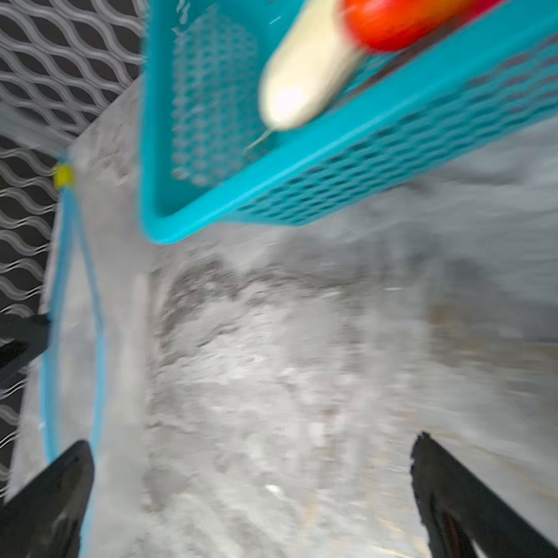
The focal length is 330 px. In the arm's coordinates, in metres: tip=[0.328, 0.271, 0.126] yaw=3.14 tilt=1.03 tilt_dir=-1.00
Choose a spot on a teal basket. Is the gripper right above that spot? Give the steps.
Teal basket: pixel (404, 138)
Where the gripper would land: (396, 427)
Error right in the picture: about 0.043 m
Error up in the picture: about 0.111 m
Picture right, in the arm's axes = (cos(yaw), sin(yaw)) = (cos(3.14), sin(3.14)) = (-1.000, 0.002)
Picture up, in the arm's axes = (-sin(yaw), cos(yaw)) = (-0.002, -1.000)
Move = error right * picture right + error up * picture up = 0.043 * (-1.000, 0.002) + 0.111 * (-0.002, -1.000) = (-0.043, -0.111) m
New position = tip + move = (0.328, 0.271) + (-0.043, -0.111) = (0.285, 0.160) m
Distance to move = sqrt((-0.043)^2 + (-0.111)^2) = 0.119 m
Lined up (within 0.02 m)? 0.119 >= 0.02, so no
